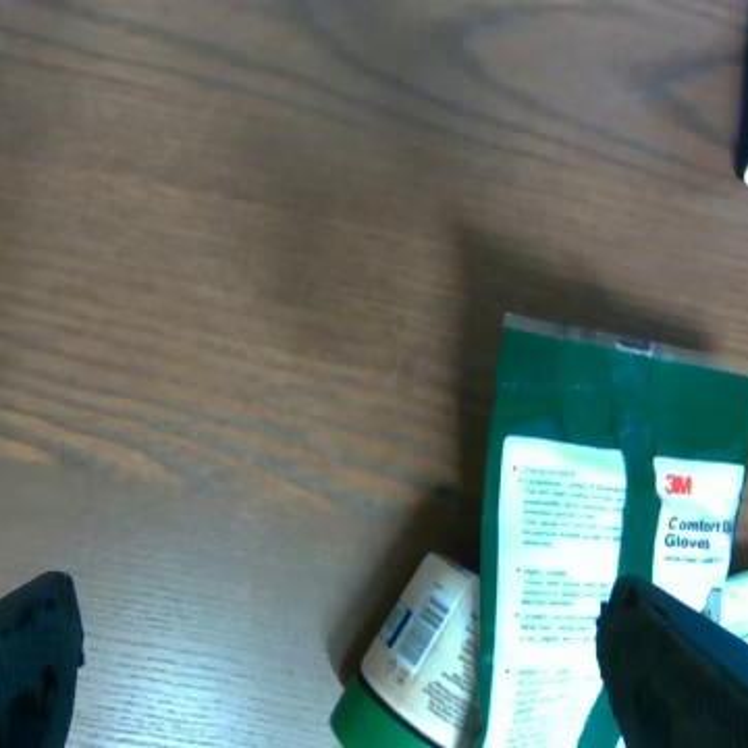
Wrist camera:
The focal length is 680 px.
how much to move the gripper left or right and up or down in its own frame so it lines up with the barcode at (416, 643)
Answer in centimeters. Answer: 3.2 centimeters to the right and 13.5 centimeters down.
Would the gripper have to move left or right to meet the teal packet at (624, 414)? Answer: Right.
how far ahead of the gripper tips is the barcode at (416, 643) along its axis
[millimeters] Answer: 117 millimeters.
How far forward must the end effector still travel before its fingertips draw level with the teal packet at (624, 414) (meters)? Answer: 0.158 meters.
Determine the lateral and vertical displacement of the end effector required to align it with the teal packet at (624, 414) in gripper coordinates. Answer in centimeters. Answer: 11.3 centimeters to the right and 5.7 centimeters down.
